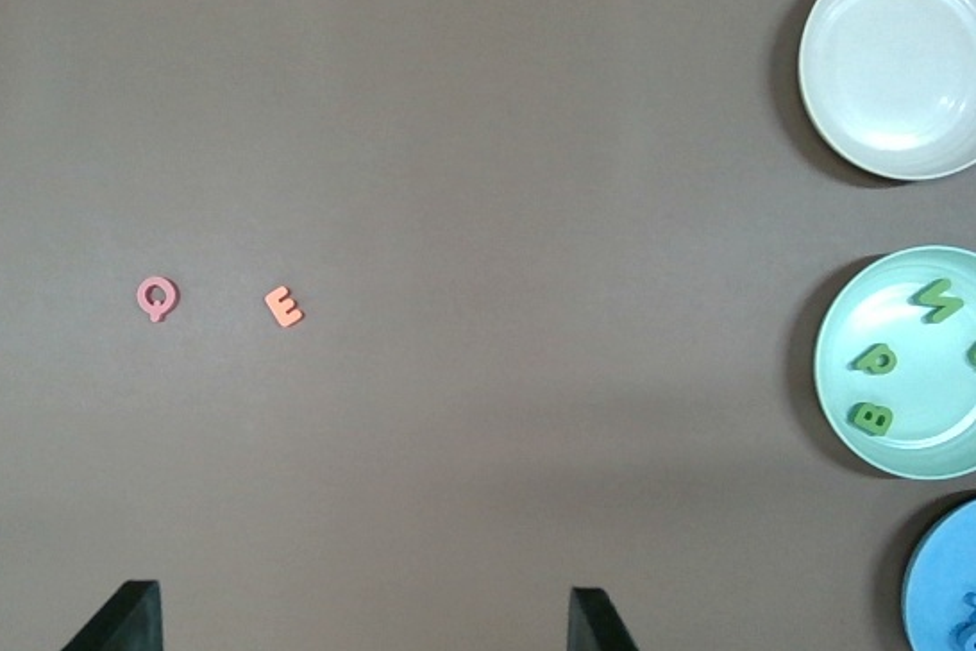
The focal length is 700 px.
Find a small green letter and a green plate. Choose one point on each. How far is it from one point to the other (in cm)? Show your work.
Small green letter: at (871, 417), depth: about 59.5 cm
Green plate: at (894, 358), depth: about 59.4 cm
Offset in the image plane: about 5.5 cm
Depth offset = 59.5 - 59.4 = 0.1 cm
Distance = sqrt(offset in the image plane^2 + depth offset^2) = sqrt(5.5^2 + 0.1^2) = 5.5 cm
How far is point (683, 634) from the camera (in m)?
0.610
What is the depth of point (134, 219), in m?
0.599
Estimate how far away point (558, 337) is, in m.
0.604
